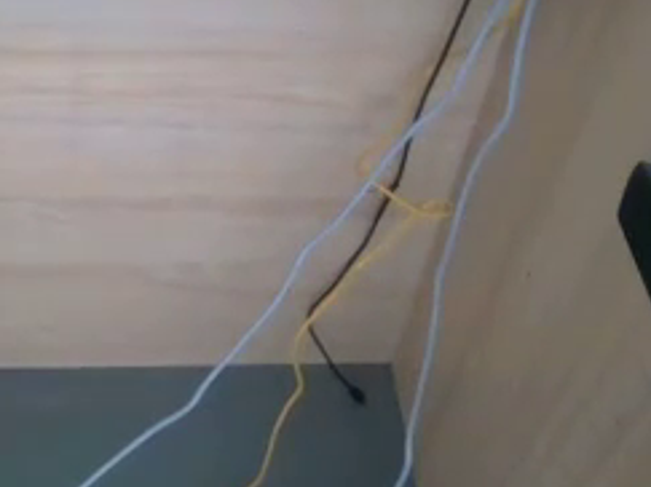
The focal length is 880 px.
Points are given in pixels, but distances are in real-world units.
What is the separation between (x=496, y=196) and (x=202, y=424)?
0.51 m

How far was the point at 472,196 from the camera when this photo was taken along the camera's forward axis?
1001mm

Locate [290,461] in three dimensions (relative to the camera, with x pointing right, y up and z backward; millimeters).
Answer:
(-50, -287, -1187)

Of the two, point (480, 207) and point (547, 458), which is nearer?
point (547, 458)

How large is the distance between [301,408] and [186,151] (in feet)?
1.43

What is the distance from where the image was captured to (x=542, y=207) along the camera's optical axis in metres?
0.85

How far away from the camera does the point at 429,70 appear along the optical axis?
935 mm

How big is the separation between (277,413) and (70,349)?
0.29 m

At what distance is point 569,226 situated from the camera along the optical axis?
0.80m

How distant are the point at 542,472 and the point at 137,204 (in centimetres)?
50.9

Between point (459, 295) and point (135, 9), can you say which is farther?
point (459, 295)

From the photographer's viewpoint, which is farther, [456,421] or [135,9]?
[456,421]

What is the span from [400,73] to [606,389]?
0.37 metres

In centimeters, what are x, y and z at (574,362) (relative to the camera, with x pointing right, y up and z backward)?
(20.8, -10.3, -79.9)

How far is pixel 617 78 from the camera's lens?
72.6cm

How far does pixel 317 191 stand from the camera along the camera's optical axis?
1041 mm

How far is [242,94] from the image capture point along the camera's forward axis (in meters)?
0.93

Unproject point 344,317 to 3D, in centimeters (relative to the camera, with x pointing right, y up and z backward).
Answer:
(2.1, -10.1, -121.6)

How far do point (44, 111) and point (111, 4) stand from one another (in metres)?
0.15

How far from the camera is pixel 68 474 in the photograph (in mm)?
1128

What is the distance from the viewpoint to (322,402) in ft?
4.09
